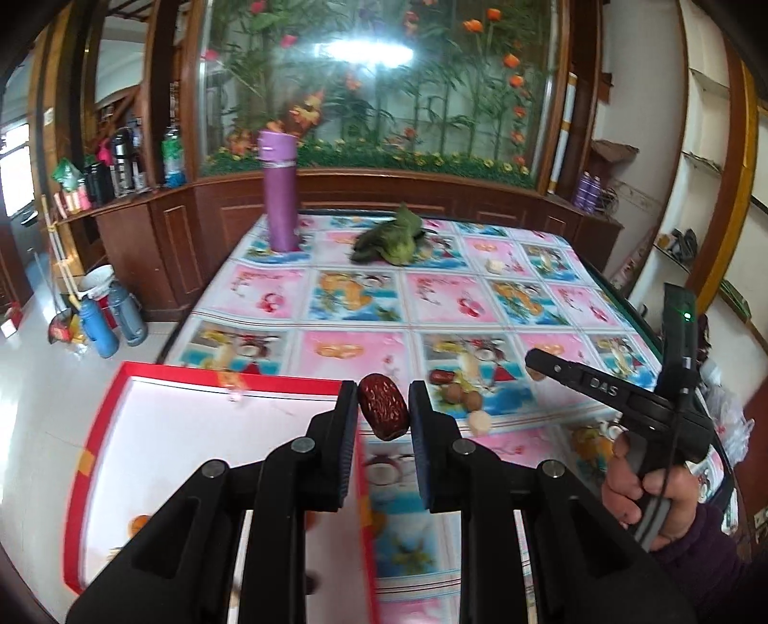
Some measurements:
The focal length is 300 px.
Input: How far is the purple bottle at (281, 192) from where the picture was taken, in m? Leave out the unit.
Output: 0.458
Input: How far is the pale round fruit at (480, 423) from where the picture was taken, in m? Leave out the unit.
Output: 0.263
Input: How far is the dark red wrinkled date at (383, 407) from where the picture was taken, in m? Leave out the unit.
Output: 0.111
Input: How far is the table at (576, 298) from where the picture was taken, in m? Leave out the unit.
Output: 0.494
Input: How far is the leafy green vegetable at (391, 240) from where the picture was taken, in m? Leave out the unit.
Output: 0.470
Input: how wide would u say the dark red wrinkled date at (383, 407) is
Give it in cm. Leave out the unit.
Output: 1.7
